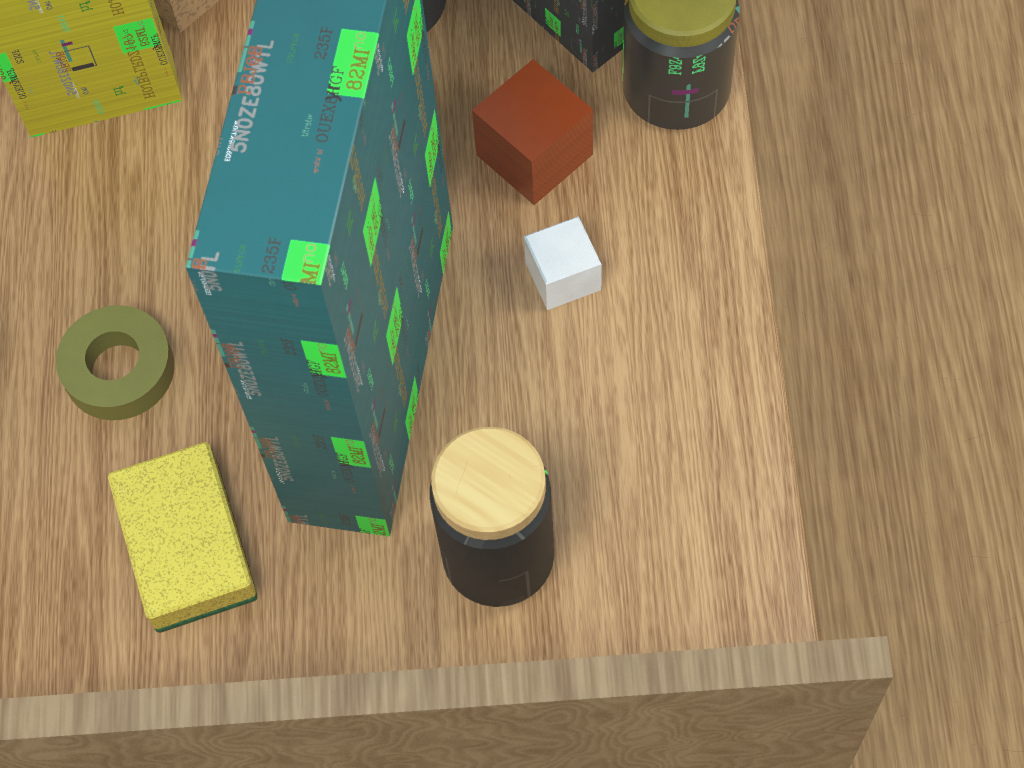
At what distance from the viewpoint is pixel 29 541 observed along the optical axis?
1.117m

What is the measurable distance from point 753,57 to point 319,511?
1.244 m

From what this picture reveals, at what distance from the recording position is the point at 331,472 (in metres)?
1.032

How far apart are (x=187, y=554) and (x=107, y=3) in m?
0.326

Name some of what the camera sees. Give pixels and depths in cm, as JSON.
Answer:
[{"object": "jar", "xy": [493, 516], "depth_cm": 98.5}, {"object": "sponge", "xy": [182, 537], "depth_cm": 108.4}]

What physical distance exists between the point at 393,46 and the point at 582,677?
0.310 meters

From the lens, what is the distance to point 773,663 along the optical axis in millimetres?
912

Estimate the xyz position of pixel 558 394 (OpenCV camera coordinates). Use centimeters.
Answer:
(2.7, 0.6, 114.3)

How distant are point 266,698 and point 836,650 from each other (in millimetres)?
268

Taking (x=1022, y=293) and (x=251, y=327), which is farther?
(x=1022, y=293)

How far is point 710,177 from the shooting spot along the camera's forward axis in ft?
3.941

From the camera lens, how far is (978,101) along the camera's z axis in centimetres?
215.5

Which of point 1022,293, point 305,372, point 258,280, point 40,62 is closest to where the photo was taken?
point 258,280

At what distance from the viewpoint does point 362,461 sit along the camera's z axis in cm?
101.0

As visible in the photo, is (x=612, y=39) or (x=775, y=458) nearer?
(x=775, y=458)

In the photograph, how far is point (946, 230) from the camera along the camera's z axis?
6.853ft

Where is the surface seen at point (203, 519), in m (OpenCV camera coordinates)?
(-0.172, 0.076, 1.088)

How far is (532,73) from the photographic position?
1177 millimetres
